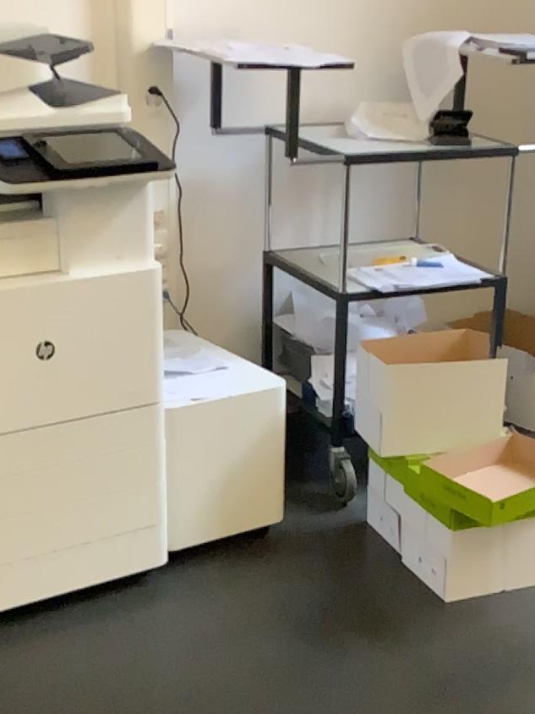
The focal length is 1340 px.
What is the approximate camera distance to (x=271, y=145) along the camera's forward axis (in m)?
3.84

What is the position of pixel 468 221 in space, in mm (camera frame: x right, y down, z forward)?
(686, -460, 4605)

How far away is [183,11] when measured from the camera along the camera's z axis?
12.0ft

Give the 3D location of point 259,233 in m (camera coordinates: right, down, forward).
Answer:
(-0.02, -0.35, 3.92)

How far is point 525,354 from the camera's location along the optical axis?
13.8 ft

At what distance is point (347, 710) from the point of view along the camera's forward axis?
103 inches

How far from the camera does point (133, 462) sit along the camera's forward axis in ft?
9.73

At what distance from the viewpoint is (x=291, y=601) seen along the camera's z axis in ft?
10.0

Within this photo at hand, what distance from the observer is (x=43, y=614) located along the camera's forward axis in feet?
9.65

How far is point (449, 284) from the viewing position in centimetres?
352

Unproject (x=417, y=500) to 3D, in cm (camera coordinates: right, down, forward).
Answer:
(35, 33, 309)

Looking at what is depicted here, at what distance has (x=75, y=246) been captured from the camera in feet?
9.31
